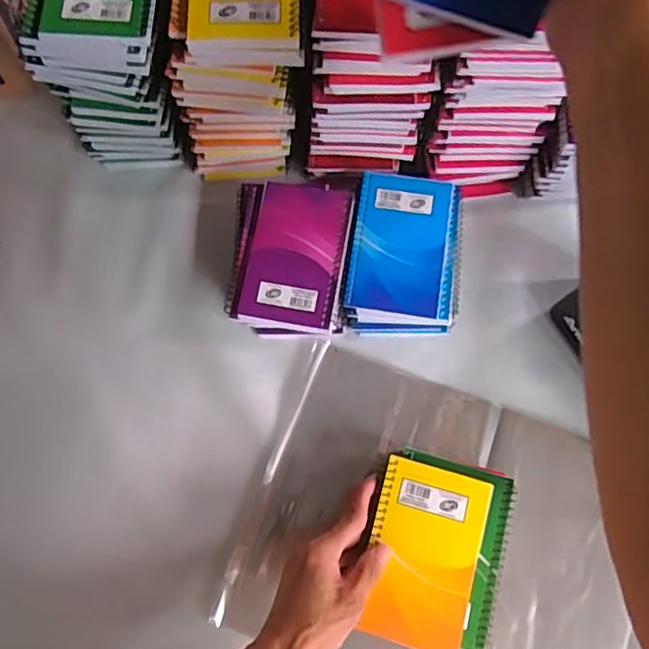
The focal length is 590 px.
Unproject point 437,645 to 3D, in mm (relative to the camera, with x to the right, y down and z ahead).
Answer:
(81, 232, 426)

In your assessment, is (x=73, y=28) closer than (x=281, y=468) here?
Yes

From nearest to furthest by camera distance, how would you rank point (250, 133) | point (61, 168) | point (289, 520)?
point (289, 520)
point (250, 133)
point (61, 168)

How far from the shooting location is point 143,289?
561 mm

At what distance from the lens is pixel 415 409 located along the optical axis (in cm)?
53.5

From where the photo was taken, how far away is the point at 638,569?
0.24m

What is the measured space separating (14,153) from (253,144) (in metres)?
0.28

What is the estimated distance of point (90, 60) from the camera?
440 millimetres

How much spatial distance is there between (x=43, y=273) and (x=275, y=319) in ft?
0.78

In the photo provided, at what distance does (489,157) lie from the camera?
21.77 inches

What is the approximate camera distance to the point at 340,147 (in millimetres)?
544

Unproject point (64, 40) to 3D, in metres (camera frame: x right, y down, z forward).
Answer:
(-0.195, -0.212, 0.432)

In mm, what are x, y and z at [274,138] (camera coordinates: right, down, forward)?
(-48, -173, 555)

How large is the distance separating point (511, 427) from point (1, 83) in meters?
0.62

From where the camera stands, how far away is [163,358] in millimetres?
538

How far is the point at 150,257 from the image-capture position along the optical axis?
0.57 m

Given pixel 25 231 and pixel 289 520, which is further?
pixel 25 231

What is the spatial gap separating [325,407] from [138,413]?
172 mm

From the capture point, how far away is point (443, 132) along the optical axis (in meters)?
0.54

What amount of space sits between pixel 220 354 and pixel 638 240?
36.4cm

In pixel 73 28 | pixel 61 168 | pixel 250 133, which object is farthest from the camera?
pixel 61 168

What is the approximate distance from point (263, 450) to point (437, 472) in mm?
149
